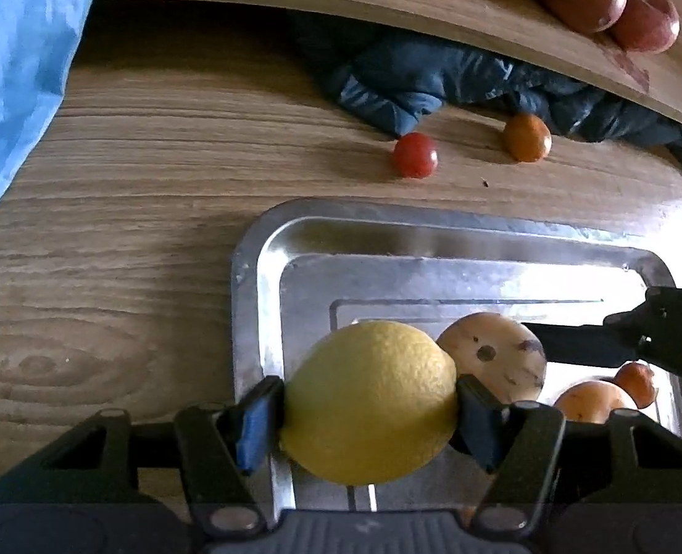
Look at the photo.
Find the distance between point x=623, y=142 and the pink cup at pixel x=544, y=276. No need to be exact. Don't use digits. no pink cup visible
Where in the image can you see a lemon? x=368, y=403
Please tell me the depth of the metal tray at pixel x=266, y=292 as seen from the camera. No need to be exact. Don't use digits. one hundred eighty-five millimetres
